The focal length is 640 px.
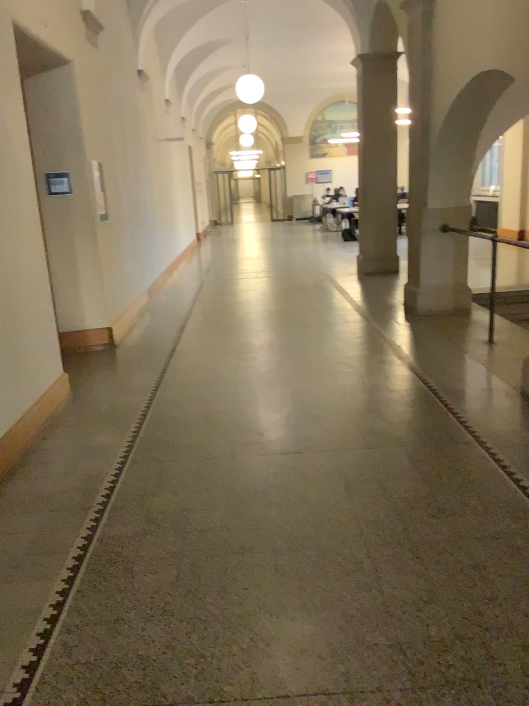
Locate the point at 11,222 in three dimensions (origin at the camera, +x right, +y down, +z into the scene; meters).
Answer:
(-1.57, -0.81, 3.96)

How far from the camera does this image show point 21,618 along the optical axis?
2.38 m

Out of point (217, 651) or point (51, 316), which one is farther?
point (51, 316)

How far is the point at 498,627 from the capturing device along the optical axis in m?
2.21

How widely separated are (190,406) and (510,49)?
136 inches

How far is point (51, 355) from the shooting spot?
15.1ft

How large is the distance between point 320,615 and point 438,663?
0.44 meters

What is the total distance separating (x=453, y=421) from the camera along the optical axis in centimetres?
401

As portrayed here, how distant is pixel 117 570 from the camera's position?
2663 millimetres

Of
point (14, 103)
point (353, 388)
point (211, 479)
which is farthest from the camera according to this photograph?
point (353, 388)

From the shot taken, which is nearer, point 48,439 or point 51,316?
point 48,439

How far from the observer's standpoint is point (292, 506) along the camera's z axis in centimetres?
312

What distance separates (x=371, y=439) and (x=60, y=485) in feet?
5.89

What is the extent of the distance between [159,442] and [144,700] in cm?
209

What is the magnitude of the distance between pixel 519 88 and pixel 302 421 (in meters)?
2.84

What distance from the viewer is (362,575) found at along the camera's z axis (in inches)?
99.8

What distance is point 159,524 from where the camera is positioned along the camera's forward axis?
301 centimetres

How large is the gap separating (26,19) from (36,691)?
170 inches

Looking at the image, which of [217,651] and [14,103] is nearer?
[217,651]

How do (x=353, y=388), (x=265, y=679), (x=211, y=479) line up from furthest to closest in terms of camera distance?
1. (x=353, y=388)
2. (x=211, y=479)
3. (x=265, y=679)

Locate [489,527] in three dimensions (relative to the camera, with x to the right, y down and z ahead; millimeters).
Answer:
(989, 767, 2826)

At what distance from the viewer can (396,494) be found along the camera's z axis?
3.16 metres

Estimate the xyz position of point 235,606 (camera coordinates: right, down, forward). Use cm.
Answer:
(-11, 95, 240)
